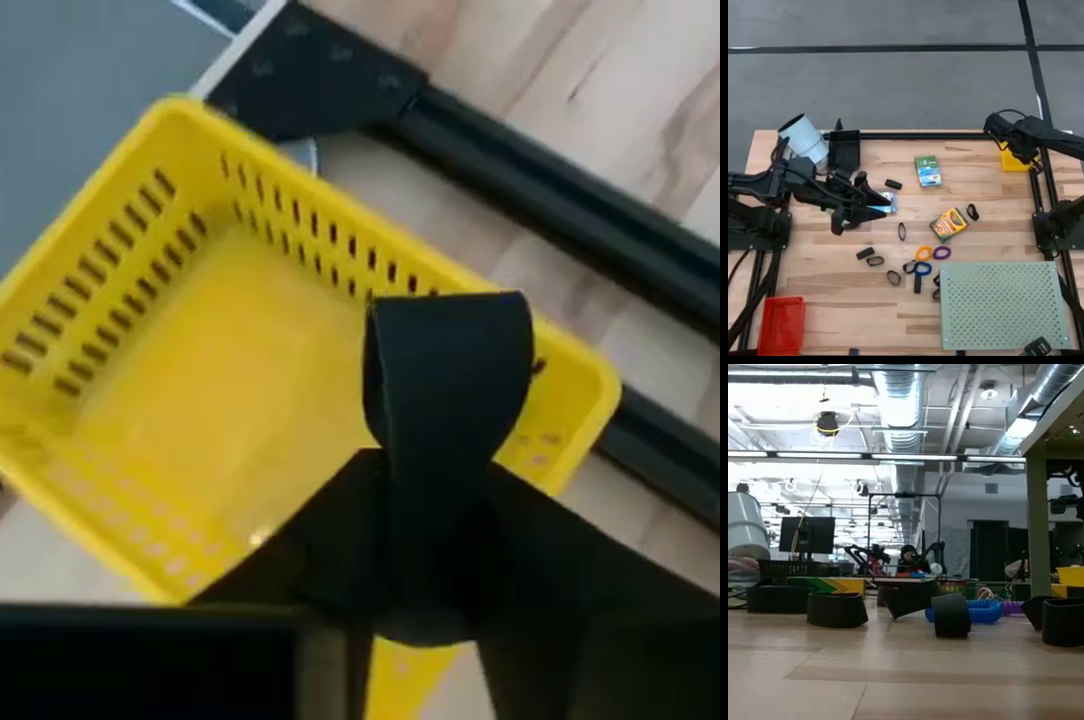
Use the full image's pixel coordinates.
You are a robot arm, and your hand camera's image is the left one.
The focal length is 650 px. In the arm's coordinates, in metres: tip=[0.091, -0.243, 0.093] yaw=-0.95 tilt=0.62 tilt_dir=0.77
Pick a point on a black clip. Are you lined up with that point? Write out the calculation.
Black clip: at (444, 382)
Spot straight below the gripper: (418, 473)
Offset right in the picture: about 0.004 m
Offset up in the picture: about 0.008 m
Picture right, in the arm's axes = (cos(yaw), sin(yaw)) = (cos(-0.95), sin(-0.95)) = (0.582, -0.813)
Picture up, in the arm's axes = (-sin(yaw), cos(yaw)) = (0.813, 0.582)
Move = offset right * picture right + offset up * picture up = 0.004 * (0.582, -0.813) + 0.008 * (0.813, 0.582) = (0.009, 0.001) m
New position = tip + move = (0.091, -0.243) + (0.009, 0.001) = (0.100, -0.242) m
Length of the move = sqrt(0.009^2 + 0.001^2) = 0.009 m
Lined up (within 0.02 m)? 0.009 < 0.02, so yes
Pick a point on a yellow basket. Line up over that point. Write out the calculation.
Yellow basket: at (218, 382)
Spot straight below the gripper: (418, 473)
Offset right in the picture: about -0.069 m
Offset up in the picture: about 0.039 m
Picture right, in the arm's axes = (cos(yaw), sin(yaw)) = (cos(-0.95), sin(-0.95)) = (0.582, -0.813)
Picture up, in the arm's axes = (-sin(yaw), cos(yaw)) = (0.813, 0.582)
Move = offset right * picture right + offset up * picture up = -0.069 * (0.582, -0.813) + 0.039 * (0.813, 0.582) = (-0.008, 0.079) m
New position = tip + move = (0.091, -0.243) + (-0.008, 0.079) = (0.083, -0.164) m
Length of the move = sqrt((-0.008)^2 + 0.079^2) = 0.079 m
Lined up before the move (within 0.02 m)? 0.079 >= 0.02, so no
